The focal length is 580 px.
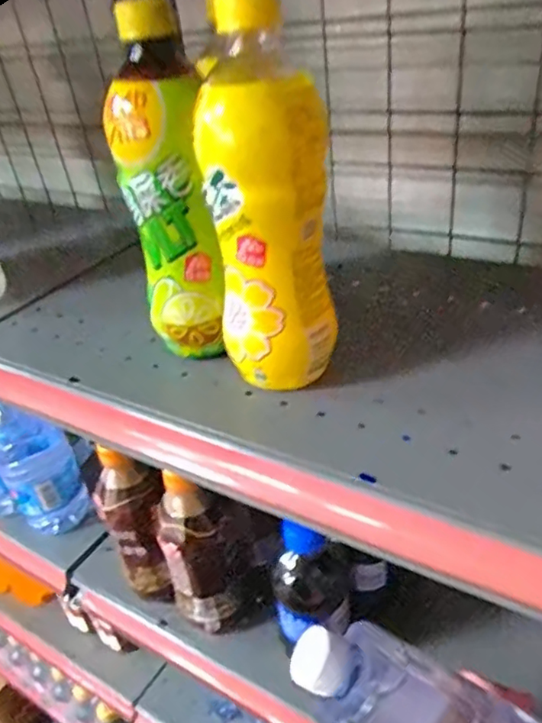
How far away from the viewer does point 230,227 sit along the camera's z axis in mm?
297

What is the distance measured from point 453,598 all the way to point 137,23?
1.595ft

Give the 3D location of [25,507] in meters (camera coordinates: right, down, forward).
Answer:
(-0.268, 0.159, 0.634)

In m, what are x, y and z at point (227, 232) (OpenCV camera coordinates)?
(-0.023, -0.067, 0.301)

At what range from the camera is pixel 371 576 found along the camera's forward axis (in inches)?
18.89

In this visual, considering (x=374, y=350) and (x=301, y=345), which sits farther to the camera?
(x=374, y=350)

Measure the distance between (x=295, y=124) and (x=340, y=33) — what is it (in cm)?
29.6

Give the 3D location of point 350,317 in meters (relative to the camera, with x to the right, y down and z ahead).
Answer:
(0.069, -0.039, 0.507)

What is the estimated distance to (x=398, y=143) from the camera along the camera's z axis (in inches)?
21.06

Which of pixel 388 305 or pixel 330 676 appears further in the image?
pixel 388 305

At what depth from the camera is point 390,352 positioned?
1.702ft

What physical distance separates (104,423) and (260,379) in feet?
0.357

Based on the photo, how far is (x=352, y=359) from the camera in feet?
1.700

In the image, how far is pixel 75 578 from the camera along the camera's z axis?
0.626m

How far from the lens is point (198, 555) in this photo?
473 millimetres

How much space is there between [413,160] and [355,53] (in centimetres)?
11.0

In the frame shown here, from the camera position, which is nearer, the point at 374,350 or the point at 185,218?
the point at 185,218

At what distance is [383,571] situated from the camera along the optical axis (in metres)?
0.482

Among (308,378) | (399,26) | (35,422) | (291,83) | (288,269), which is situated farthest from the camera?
(35,422)

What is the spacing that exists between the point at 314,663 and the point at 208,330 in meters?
0.203

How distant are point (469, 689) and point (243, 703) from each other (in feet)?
0.691

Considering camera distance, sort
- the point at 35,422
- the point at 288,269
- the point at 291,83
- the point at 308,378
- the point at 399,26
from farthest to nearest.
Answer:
the point at 35,422 → the point at 399,26 → the point at 308,378 → the point at 288,269 → the point at 291,83

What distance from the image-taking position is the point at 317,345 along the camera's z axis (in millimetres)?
332
